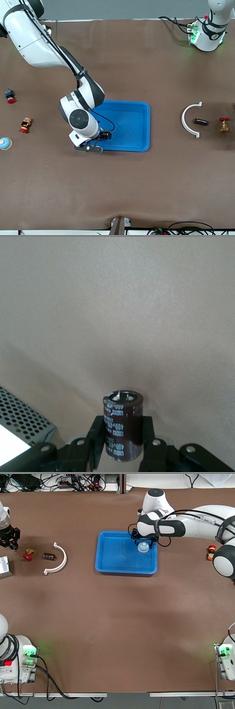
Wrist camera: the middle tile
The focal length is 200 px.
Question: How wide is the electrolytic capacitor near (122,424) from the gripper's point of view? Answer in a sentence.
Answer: I'd estimate 2.8 centimetres.

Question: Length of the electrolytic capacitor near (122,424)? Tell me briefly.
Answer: 5.2 centimetres.

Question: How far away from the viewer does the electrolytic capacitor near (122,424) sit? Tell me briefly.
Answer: Maybe 13.7 centimetres.

